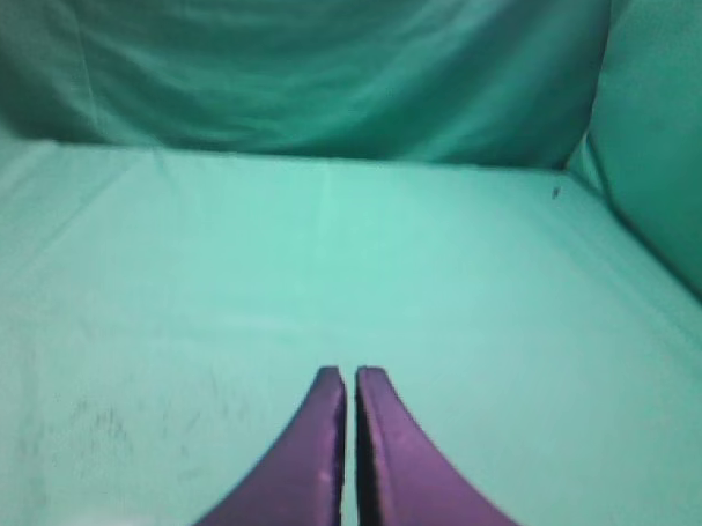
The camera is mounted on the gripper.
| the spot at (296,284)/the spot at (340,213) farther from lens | the spot at (340,213) |
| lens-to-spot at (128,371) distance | 35.0 centimeters |
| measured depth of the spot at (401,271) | 47.3 centimeters |
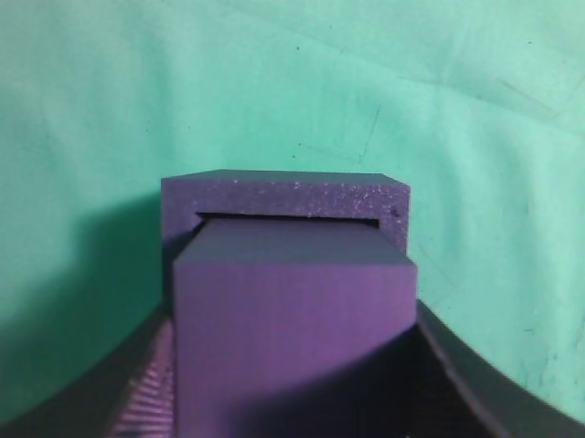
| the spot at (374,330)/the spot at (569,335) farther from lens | the spot at (569,335) |
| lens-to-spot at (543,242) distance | 21.7 centimeters |
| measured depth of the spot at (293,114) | 22.1 centimeters |
